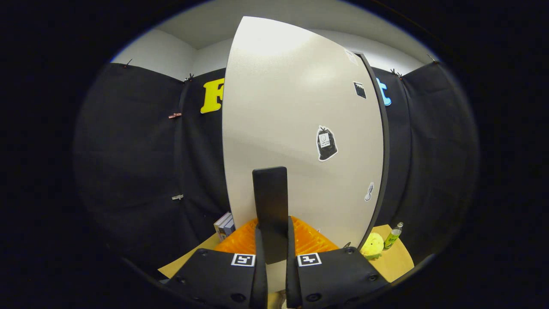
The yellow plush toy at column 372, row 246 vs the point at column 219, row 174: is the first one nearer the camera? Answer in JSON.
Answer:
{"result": true}
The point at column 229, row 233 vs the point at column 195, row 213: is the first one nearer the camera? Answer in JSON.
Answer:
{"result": true}
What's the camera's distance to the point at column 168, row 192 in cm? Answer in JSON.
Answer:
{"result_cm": 72.3}
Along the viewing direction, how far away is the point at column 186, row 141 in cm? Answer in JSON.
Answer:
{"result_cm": 82.7}
